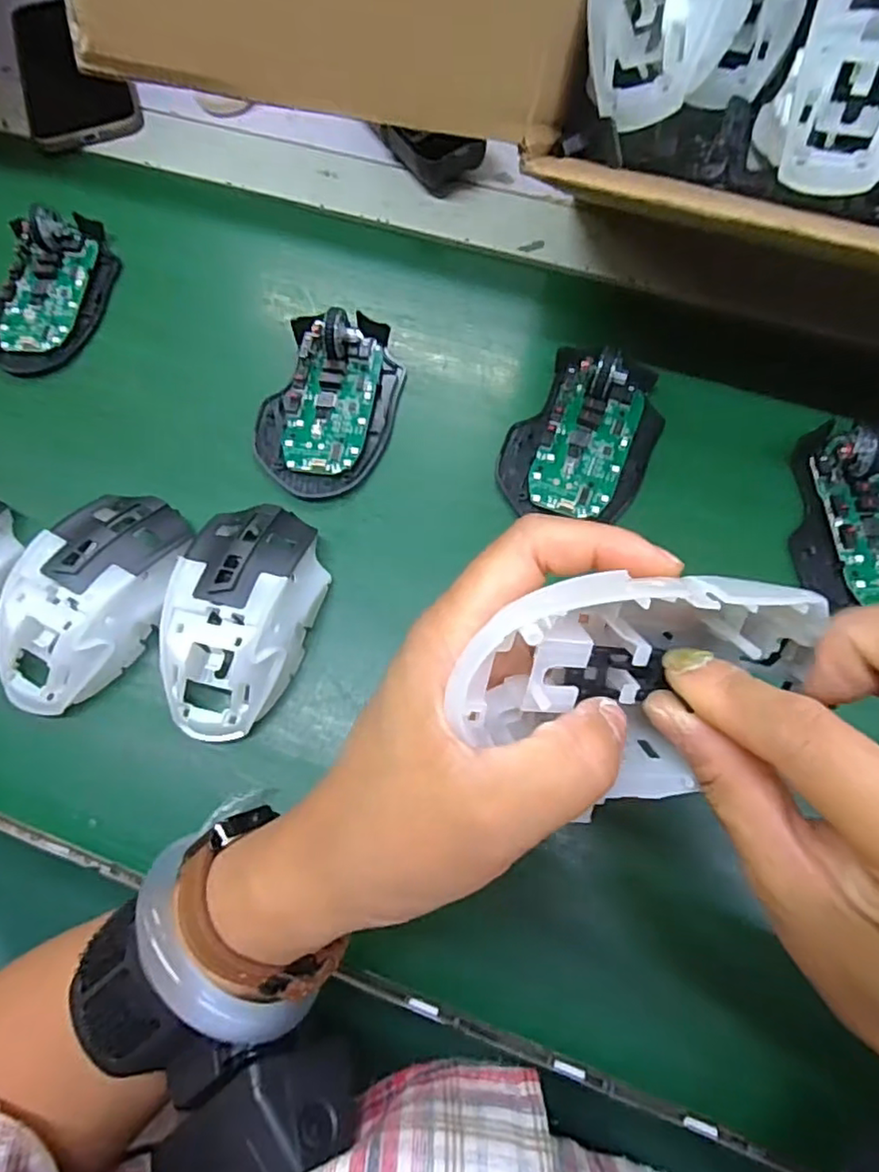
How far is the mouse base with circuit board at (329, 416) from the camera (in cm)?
35.0
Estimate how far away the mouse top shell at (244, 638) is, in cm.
30.3
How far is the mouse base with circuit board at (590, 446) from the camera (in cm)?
33.9
